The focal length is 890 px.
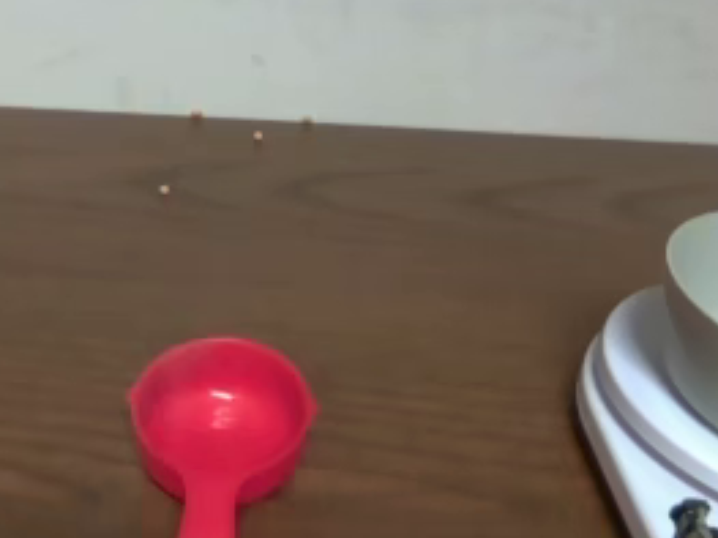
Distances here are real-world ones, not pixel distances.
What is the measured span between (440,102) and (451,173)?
0.071m

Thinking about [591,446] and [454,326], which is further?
[454,326]

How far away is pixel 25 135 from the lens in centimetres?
55.2

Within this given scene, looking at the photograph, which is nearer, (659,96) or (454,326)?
(454,326)

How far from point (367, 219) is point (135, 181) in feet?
0.454

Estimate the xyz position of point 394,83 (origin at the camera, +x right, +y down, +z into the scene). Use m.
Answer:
(0.022, -0.126, 0.609)

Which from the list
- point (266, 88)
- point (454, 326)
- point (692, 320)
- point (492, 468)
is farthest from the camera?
point (266, 88)

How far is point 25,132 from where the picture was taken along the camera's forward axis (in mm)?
556

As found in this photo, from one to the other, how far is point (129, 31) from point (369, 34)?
0.519 feet

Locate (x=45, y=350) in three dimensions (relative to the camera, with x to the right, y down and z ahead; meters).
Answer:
(-0.137, 0.036, 0.374)

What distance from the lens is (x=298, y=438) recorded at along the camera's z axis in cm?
31.4

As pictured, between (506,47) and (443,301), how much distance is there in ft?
0.765

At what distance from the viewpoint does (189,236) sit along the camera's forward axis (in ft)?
1.541

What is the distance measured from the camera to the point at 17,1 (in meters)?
0.550

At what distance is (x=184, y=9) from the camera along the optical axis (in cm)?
56.5

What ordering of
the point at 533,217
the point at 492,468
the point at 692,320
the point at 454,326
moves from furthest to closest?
the point at 533,217 → the point at 454,326 → the point at 492,468 → the point at 692,320

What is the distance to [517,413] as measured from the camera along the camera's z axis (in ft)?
1.249

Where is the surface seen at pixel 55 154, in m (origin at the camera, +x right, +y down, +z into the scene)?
(-0.189, -0.071, 0.534)

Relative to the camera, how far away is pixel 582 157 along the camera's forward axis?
0.618 meters

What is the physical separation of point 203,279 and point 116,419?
0.351 feet

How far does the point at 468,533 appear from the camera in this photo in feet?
1.053

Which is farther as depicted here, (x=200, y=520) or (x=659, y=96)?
(x=659, y=96)
